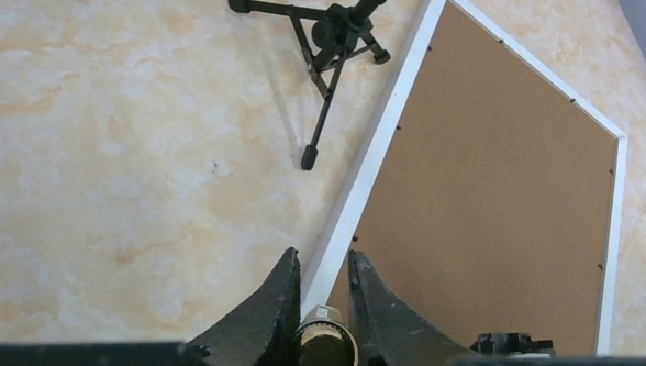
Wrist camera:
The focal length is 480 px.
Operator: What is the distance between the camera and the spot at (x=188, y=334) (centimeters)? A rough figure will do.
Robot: about 34 centimeters
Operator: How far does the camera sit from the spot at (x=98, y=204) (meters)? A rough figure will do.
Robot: about 0.35 meters
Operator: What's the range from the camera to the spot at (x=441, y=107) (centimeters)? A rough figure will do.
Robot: about 52 centimeters
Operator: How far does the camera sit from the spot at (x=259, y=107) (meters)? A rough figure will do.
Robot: about 0.43 meters
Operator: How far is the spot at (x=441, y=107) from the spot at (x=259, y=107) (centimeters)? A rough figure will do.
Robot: about 20 centimeters
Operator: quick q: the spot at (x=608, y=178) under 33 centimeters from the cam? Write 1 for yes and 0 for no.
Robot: 0
